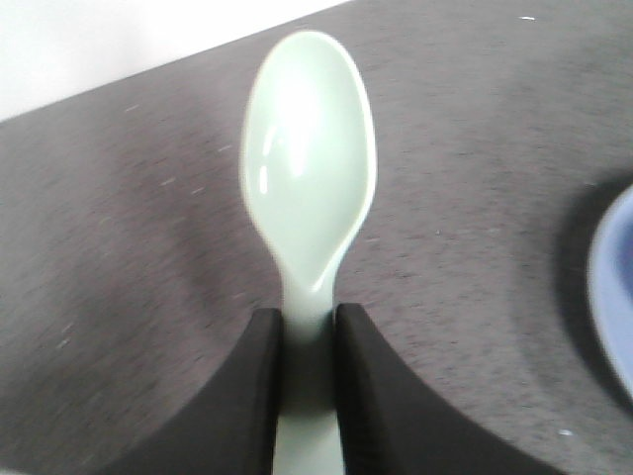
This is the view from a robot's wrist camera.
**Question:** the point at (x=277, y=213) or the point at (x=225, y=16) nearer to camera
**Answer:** point at (x=277, y=213)

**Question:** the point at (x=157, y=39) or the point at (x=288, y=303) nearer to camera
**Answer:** point at (x=288, y=303)

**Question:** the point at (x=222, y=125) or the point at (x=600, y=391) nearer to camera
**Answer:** point at (x=600, y=391)

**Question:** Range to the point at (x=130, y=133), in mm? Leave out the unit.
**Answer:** 406

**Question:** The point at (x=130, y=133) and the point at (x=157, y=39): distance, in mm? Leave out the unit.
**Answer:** 91

